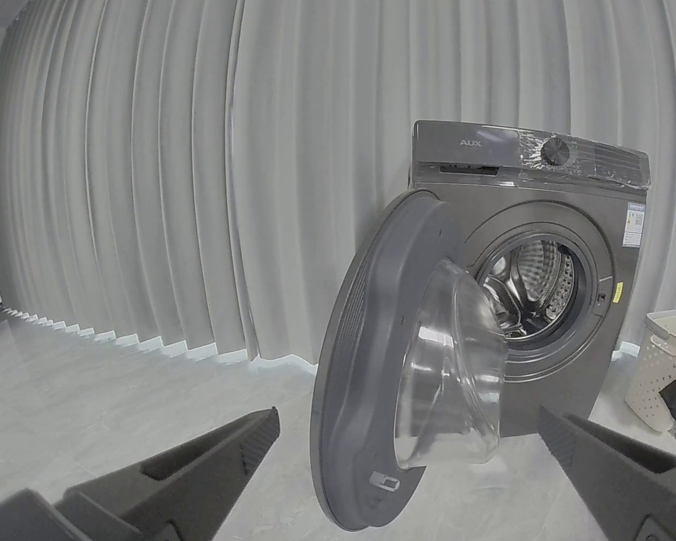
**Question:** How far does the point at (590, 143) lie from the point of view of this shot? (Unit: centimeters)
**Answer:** Approximately 41.0 cm.

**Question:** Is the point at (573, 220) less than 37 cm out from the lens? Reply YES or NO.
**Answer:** NO.

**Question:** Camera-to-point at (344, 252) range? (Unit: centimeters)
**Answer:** Approximately 102.3 cm.

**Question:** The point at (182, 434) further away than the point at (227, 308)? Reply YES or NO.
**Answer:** NO.

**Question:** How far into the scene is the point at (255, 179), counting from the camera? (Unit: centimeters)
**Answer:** Approximately 102.9 cm.

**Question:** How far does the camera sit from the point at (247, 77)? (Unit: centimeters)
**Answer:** Approximately 91.7 cm.

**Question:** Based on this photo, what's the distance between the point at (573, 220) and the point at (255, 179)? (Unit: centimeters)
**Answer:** Approximately 102.8 cm.

